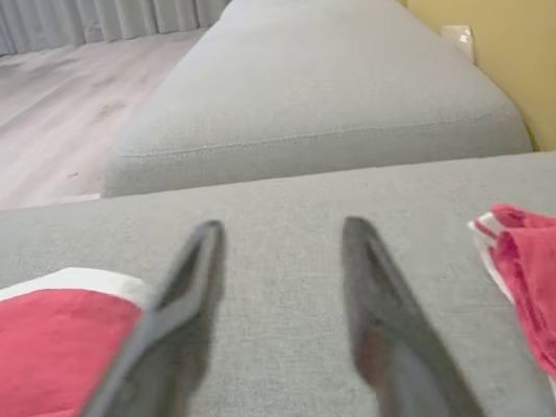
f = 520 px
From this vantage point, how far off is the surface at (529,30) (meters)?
0.643 meters
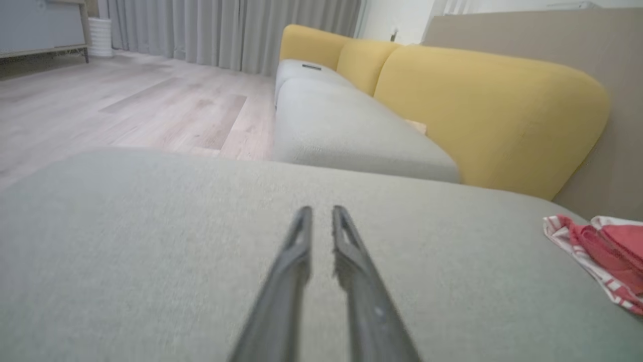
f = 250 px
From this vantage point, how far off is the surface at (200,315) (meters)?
0.183 meters
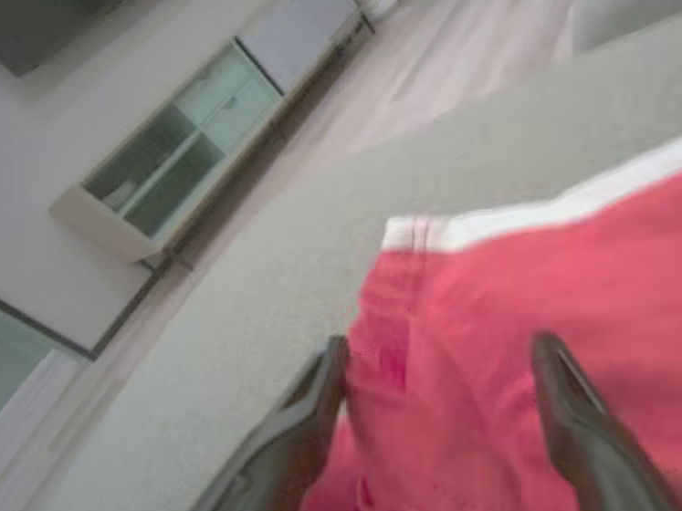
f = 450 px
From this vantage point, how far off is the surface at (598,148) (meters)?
0.196 meters
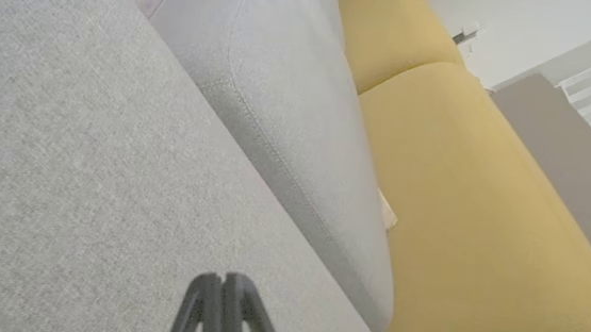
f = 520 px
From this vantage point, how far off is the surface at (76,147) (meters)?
0.224 meters
